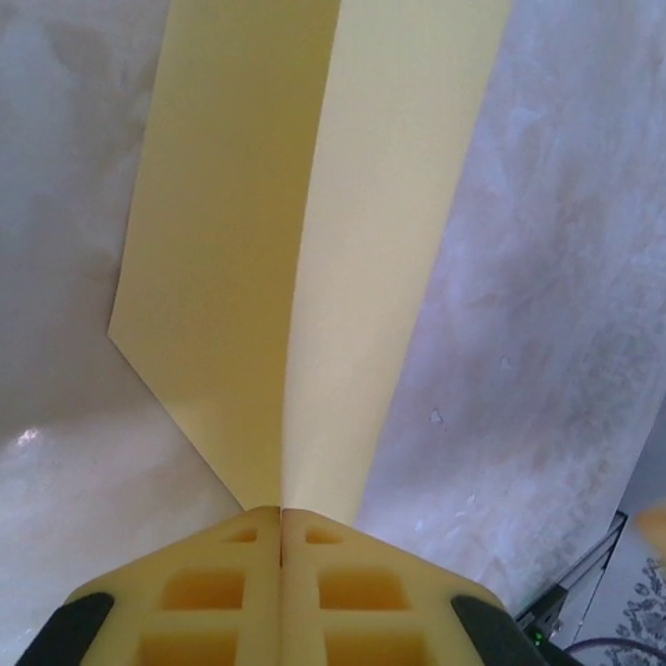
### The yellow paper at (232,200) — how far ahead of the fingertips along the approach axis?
Approx. 0.011 m.

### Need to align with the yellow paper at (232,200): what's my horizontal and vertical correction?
Left 0.007 m, up 0.055 m.

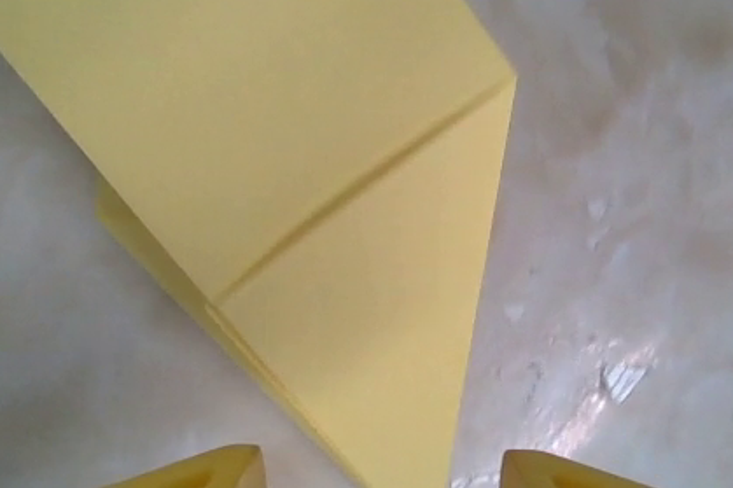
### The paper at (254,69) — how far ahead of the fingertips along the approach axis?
Approx. 0.098 m.

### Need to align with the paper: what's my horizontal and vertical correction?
Left 0.031 m, up 0.034 m.

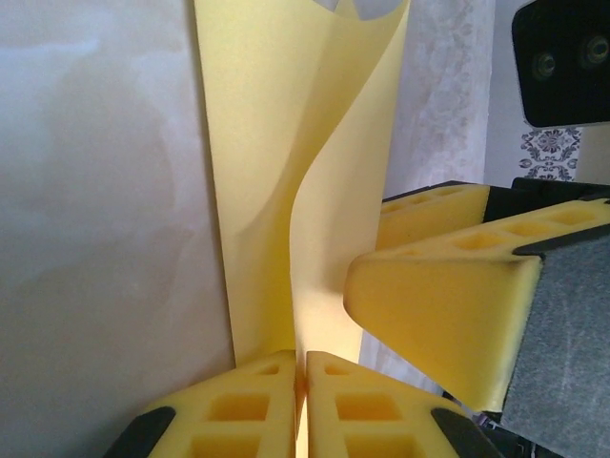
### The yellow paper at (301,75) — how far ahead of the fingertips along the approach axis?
Approx. 0.031 m.

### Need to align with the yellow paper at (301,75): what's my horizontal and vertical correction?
Left 0.000 m, up 0.066 m.

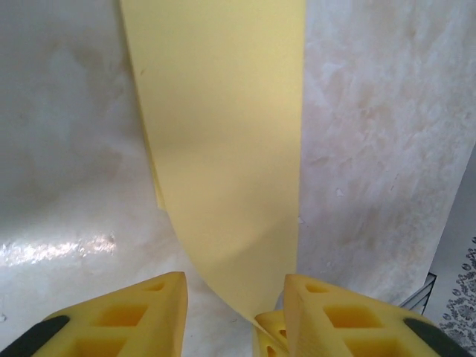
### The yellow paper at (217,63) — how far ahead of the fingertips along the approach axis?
Approx. 0.076 m.

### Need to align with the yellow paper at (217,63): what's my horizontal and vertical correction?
Left 0.009 m, up 0.061 m.

